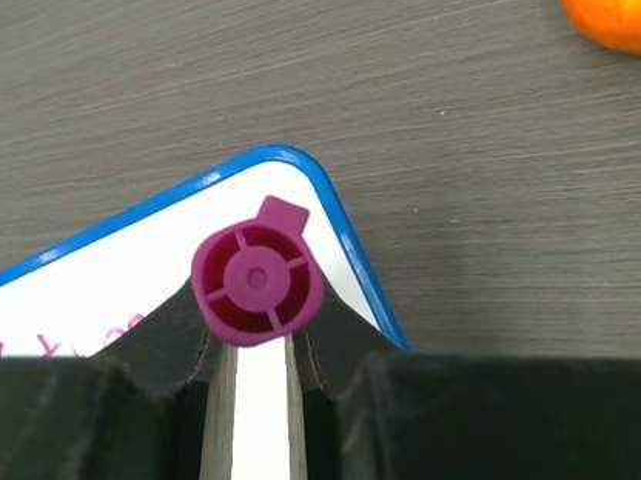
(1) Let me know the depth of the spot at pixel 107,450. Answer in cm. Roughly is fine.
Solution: roughly 4 cm
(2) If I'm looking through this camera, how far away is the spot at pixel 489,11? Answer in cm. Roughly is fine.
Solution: roughly 34 cm
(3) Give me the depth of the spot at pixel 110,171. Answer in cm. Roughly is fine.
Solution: roughly 45 cm
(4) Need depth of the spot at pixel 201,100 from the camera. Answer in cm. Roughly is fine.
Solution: roughly 43 cm
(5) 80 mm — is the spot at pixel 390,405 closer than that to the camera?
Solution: yes
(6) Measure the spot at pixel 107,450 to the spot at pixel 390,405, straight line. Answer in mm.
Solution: roughly 18 mm
